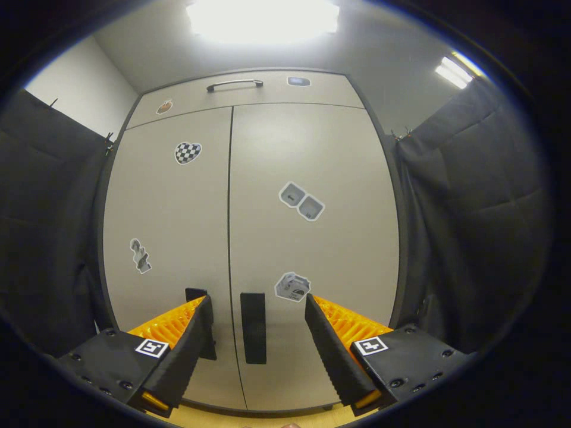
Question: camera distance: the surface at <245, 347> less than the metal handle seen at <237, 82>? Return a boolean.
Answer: True

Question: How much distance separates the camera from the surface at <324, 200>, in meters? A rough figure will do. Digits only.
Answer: 0.26

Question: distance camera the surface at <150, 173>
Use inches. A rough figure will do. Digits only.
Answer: 10

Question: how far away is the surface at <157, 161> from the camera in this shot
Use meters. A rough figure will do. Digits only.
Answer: 0.25

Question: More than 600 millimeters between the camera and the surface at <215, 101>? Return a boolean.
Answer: False

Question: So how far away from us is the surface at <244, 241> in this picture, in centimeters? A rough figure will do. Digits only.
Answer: 24

